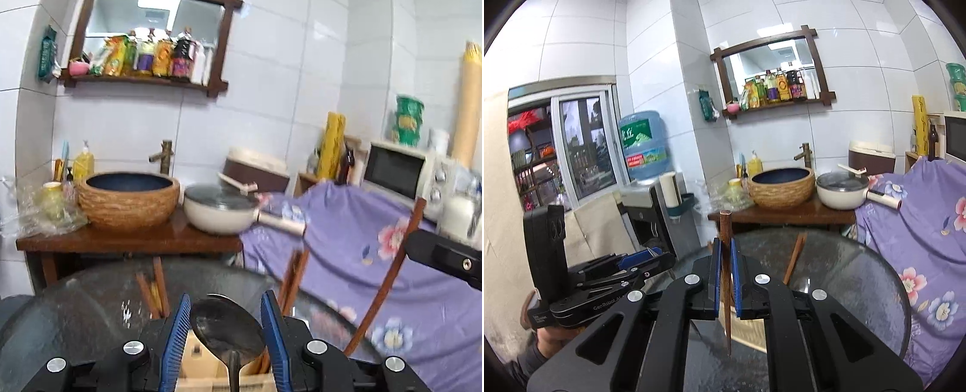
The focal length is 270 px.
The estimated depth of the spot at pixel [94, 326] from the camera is 40 centimeters.
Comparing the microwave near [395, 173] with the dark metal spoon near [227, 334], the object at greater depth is the microwave.
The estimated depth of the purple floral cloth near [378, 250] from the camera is 88 centimeters.
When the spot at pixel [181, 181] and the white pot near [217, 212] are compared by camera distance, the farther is the spot at pixel [181, 181].
